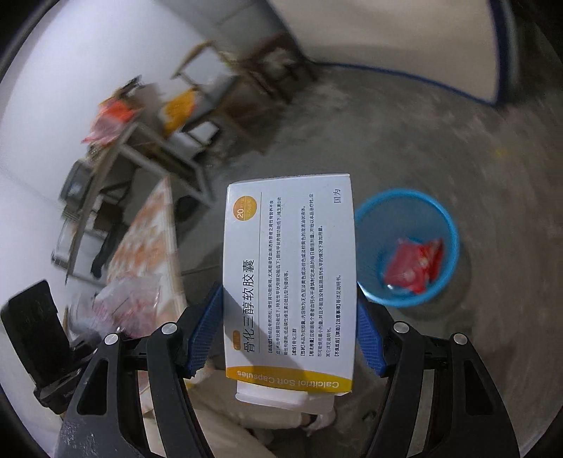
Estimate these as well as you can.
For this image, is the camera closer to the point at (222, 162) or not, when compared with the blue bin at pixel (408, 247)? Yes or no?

No

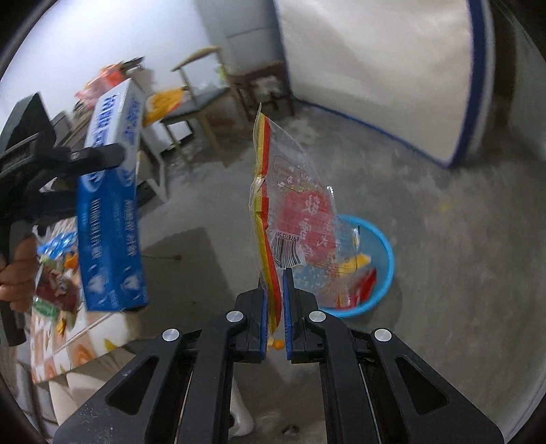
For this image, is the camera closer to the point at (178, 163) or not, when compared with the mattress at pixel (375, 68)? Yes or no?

No

